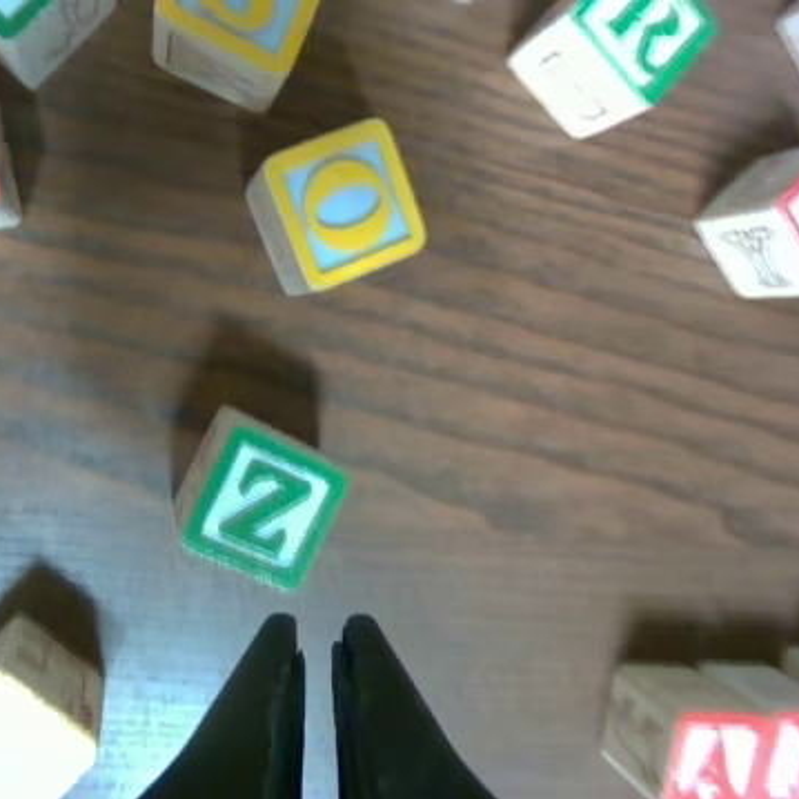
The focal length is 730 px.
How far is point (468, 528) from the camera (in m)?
0.205
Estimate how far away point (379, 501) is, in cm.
19.8
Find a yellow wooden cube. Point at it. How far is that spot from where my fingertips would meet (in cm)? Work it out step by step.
Where the fingertips would meet: at (305, 656), depth ≈ 9.5 cm
Yellow wooden cube: at (334, 210), depth ≈ 15.6 cm
Forward = object depth - fingertip depth = 15.6 - 9.5 = 6.1 cm
Right of the fingertips ≈ 0.6 cm
Down from the fingertips ≈ -7.5 cm
Total distance = √(forward² + right² + down²) = √(6.1² + 0.6² + (-7.5)²) = 9.7 cm
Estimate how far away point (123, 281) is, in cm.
17.7
